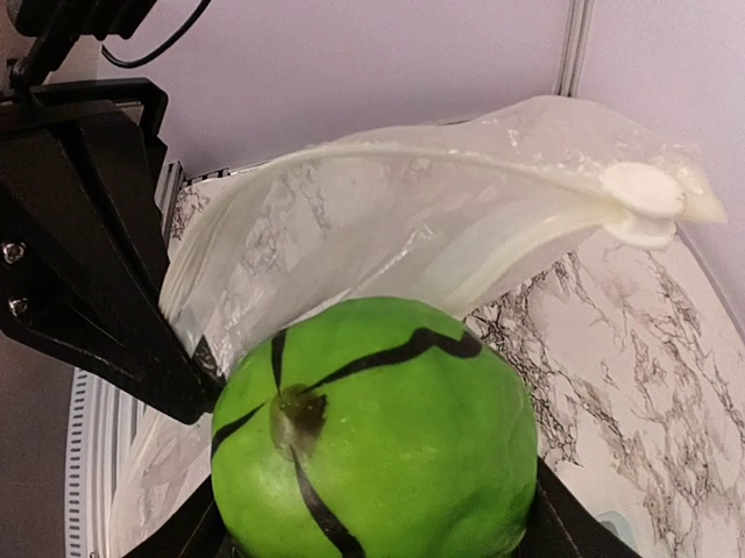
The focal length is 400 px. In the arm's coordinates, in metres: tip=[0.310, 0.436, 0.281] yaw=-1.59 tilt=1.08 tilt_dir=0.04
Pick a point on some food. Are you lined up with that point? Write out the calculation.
Food: pixel (374, 430)
Where the gripper would land if lowered straight down: (367, 478)
Error right in the image ≈ 0.006 m
Error up in the image ≈ 0.002 m
Image right, in the arm's axes = (cos(yaw), sin(yaw)) = (cos(-1.59), sin(-1.59)) = (-0.019, -1.000)
Image up, in the arm's axes = (-sin(yaw), cos(yaw)) = (1.000, -0.019)
Move = error right * image right + error up * image up = 0.006 * (-0.019, -1.000) + 0.002 * (1.000, -0.019) = (0.002, -0.006) m
Target = tip + move = (0.310, 0.436) + (0.002, -0.006) = (0.312, 0.430) m
Distance to move = sqrt(0.002^2 + (-0.006)^2) = 0.006 m
Lined up (within 0.02 m)? 0.006 < 0.02, so yes
